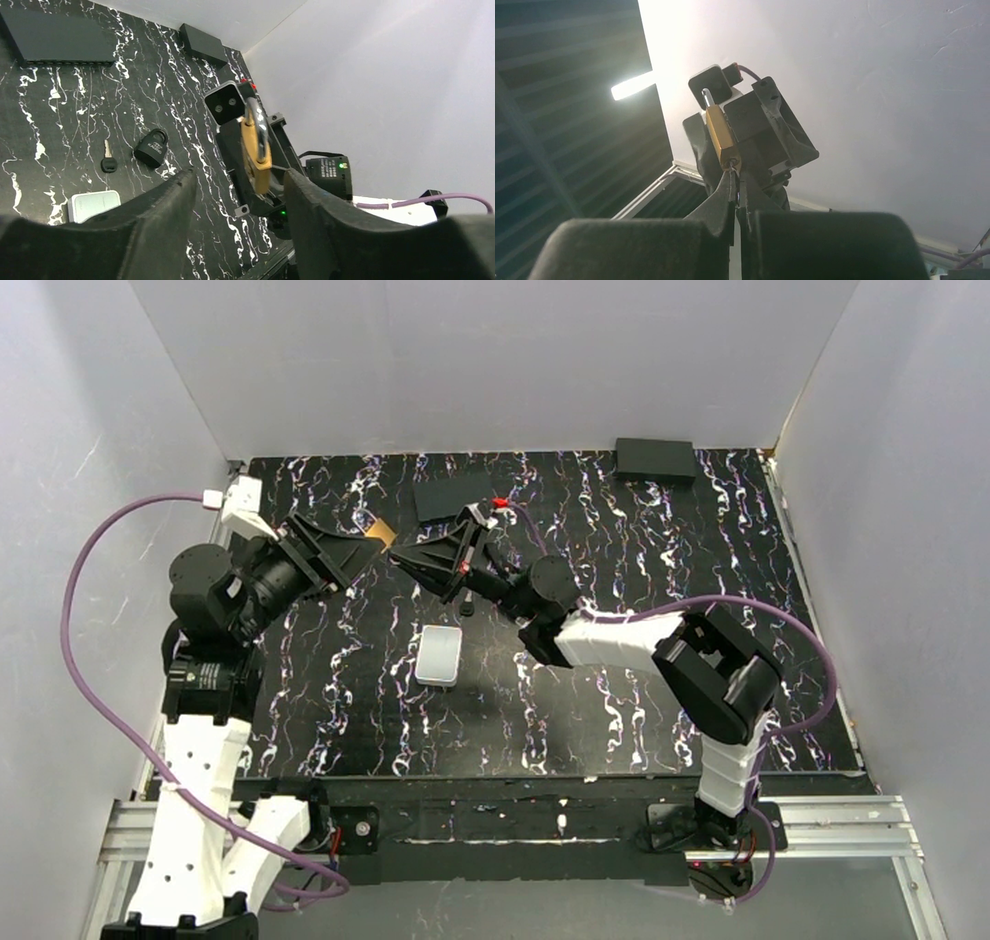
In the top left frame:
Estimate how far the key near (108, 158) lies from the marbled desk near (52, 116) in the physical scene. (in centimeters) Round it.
11 centimeters

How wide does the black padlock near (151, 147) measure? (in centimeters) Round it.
6 centimeters

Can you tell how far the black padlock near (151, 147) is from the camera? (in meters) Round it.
0.50 meters

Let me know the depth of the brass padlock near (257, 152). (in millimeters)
133 millimeters

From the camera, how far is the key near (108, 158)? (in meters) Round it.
0.45 meters

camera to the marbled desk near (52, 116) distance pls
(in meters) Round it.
0.42 meters

